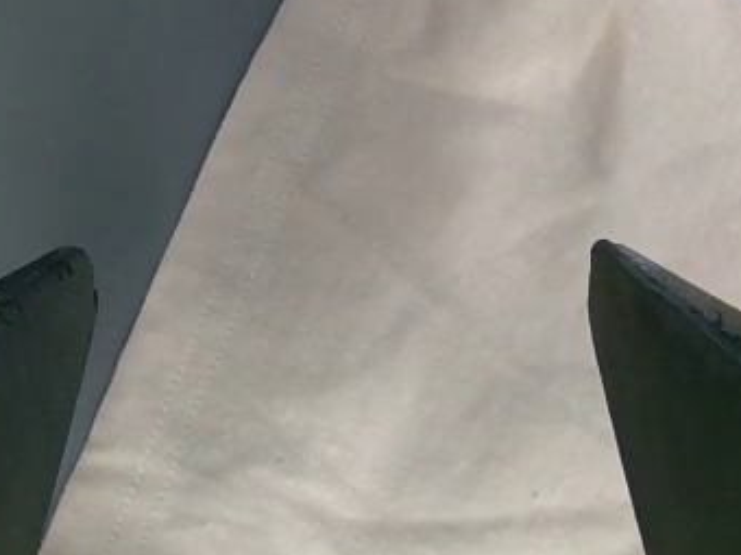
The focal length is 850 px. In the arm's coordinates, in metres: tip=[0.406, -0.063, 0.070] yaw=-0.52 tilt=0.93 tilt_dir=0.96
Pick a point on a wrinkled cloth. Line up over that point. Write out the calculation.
Wrinkled cloth: pixel (347, 473)
Where the gripper would land: (313, 251)
Gap right in the image ≈ 0.008 m
Gap up in the image ≈ -0.052 m
Image right, in the arm's axes = (cos(yaw), sin(yaw)) = (cos(-0.52), sin(-0.52)) = (0.868, -0.497)
Image up, in the arm's axes = (-sin(yaw), cos(yaw)) = (0.497, 0.868)
Move = gap right · image right + gap up · image up = 0.008 · (0.868, -0.497) + (-0.052) · (0.497, 0.868) = (-0.019, -0.049) m
New position = tip + move = (0.406, -0.063) + (-0.019, -0.049) = (0.387, -0.112) m
Length of the move = √((-0.019)² + (-0.049)²) = 0.053 m
Lined up already (within 0.02 m)? 0.053 ≥ 0.02, so no
